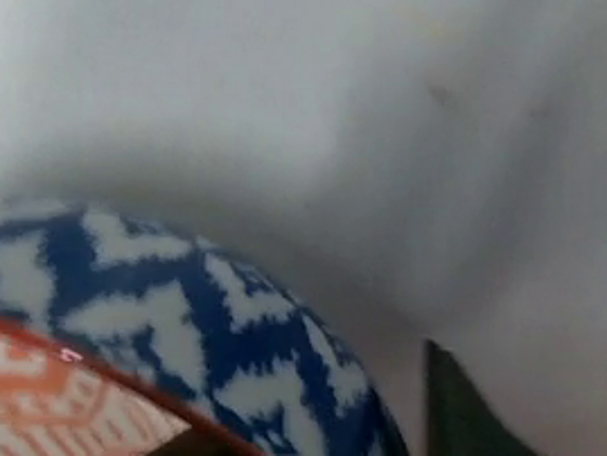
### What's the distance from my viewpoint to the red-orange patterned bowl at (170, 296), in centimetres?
The depth is 10.2 cm.

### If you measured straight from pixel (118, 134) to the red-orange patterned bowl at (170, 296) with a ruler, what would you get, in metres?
~0.050 m

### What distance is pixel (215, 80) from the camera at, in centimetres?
Around 13.2 cm.

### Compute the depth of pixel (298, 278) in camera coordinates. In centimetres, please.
Looks like 15.3 cm.

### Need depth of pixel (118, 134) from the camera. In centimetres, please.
14.5 cm.

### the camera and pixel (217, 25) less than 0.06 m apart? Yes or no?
no

